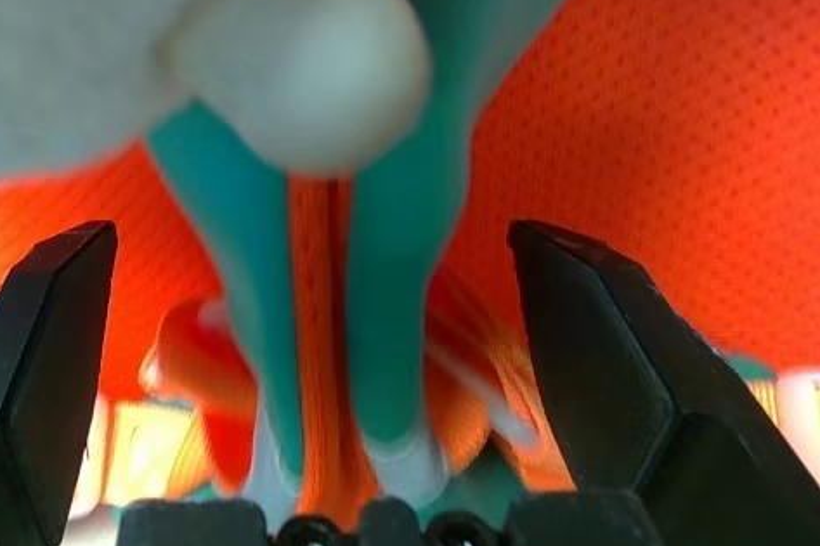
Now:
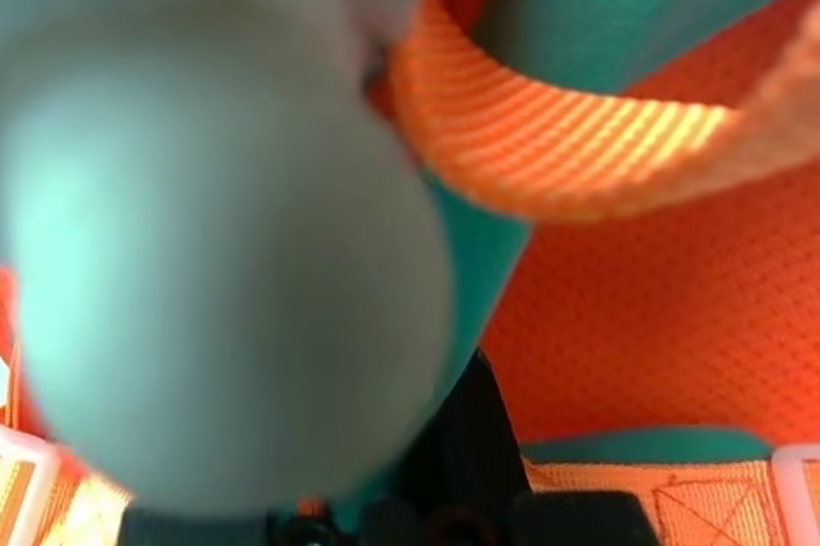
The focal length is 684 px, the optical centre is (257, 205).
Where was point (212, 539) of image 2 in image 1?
on the gripper
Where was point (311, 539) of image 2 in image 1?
on the gripper
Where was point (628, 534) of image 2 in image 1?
on the gripper
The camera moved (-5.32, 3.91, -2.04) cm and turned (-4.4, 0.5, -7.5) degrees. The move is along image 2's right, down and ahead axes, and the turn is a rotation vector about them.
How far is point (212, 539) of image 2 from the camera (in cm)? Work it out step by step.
Match in image 1: it moves with the camera, so can't triangulate
Depth ≈ 6.5 cm
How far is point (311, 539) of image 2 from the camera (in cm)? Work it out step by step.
Match in image 1: it moves with the camera, so can't triangulate
Depth ≈ 6.5 cm
